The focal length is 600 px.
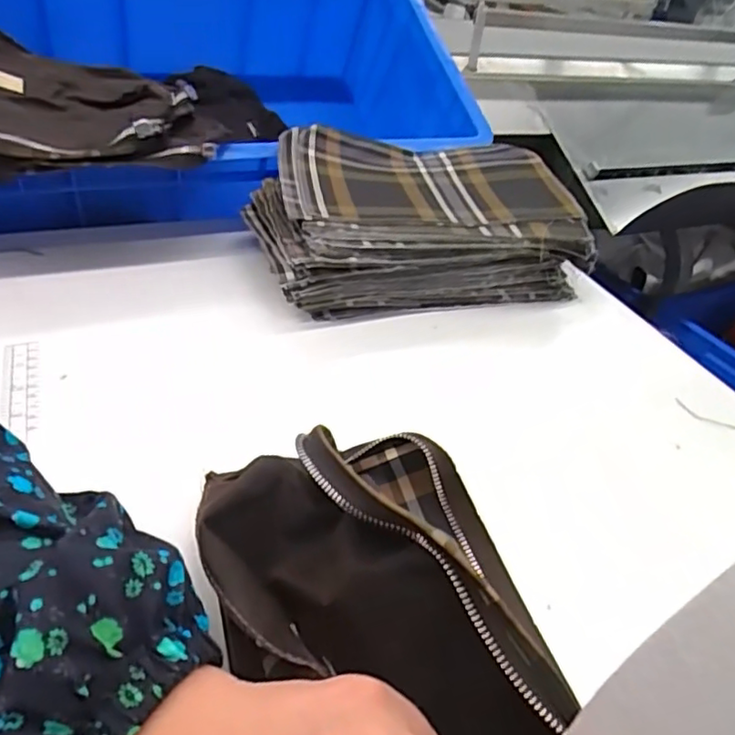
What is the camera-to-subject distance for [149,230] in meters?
0.569

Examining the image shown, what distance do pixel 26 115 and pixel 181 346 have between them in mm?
231

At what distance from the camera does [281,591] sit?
0.928 ft

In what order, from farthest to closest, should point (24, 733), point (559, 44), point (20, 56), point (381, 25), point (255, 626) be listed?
point (559, 44), point (381, 25), point (20, 56), point (255, 626), point (24, 733)

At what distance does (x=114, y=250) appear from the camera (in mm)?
535

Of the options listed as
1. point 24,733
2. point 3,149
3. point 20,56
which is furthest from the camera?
point 20,56

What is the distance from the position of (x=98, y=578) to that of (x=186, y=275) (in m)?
0.354

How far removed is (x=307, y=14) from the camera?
83.2 cm

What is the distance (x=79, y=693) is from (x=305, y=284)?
1.101 ft

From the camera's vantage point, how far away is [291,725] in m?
0.188

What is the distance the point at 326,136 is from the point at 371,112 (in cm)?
34.3

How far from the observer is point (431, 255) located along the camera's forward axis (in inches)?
19.39

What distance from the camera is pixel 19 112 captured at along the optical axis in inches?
18.97

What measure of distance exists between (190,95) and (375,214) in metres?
0.212

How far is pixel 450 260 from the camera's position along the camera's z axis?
1.667 feet

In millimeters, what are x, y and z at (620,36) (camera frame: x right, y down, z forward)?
(513, -673, 1213)

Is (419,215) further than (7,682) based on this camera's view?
Yes

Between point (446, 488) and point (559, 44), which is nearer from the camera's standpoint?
point (446, 488)

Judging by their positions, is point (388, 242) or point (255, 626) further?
point (388, 242)

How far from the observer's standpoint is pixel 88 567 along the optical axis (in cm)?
20.4

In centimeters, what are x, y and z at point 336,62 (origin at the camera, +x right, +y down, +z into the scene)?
(-4.7, -45.2, 88.5)

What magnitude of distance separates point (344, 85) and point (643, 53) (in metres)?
0.718

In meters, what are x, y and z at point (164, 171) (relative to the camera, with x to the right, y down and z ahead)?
(-0.183, -0.176, 0.538)
